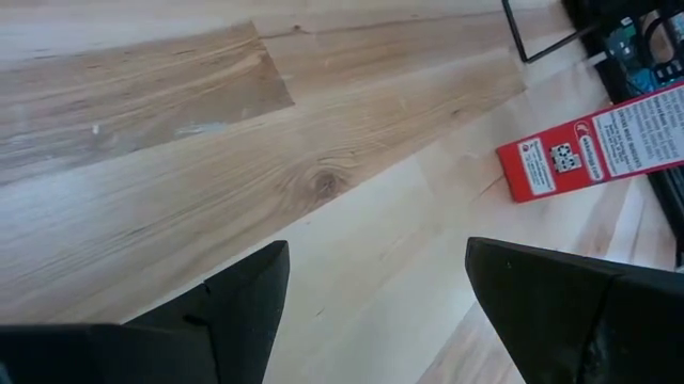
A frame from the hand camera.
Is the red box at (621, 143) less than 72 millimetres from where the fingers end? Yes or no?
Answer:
no
